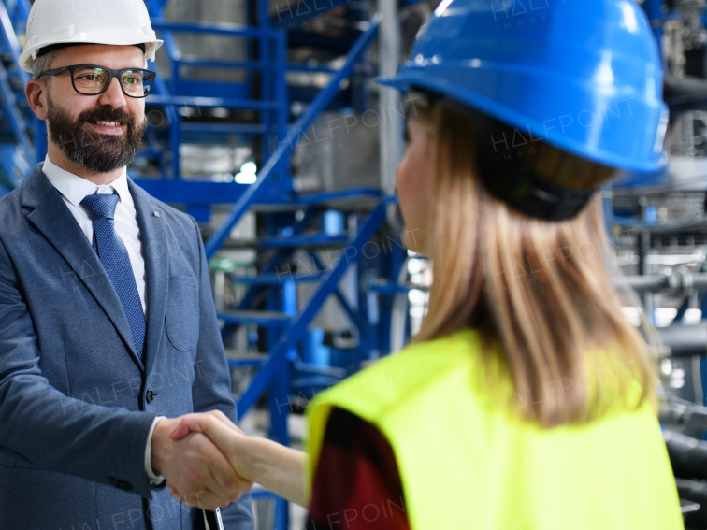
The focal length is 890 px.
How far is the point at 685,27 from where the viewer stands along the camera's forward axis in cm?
531

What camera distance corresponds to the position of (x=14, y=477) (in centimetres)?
192

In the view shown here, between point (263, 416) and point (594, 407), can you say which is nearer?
point (594, 407)

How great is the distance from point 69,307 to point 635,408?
1.27 m

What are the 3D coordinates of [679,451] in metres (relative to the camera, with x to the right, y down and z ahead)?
(1.91, 1.10, 5.56)

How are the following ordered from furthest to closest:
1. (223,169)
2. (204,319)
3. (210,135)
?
(223,169), (210,135), (204,319)

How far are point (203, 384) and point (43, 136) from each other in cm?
448

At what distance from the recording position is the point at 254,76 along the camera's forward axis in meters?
8.51

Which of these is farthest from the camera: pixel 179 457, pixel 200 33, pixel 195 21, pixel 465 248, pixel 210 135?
pixel 210 135

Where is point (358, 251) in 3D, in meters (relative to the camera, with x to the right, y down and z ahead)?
(0.03, -0.09, 5.89)

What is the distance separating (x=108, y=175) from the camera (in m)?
2.17

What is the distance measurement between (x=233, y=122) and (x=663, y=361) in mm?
4828

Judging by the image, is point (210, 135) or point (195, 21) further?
point (210, 135)

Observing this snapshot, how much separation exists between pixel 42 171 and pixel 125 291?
0.37 metres

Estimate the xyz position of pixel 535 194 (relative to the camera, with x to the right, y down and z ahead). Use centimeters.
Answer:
(20, -8, 98)

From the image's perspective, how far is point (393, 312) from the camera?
6766mm

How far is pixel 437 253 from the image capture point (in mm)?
995

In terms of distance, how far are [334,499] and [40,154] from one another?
19.3 feet

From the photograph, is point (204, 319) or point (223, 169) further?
point (223, 169)

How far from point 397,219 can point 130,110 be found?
3770mm

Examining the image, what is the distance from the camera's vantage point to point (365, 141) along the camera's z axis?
6534 millimetres

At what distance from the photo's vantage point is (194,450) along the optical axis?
1.53 m

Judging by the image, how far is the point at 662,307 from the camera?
9139mm
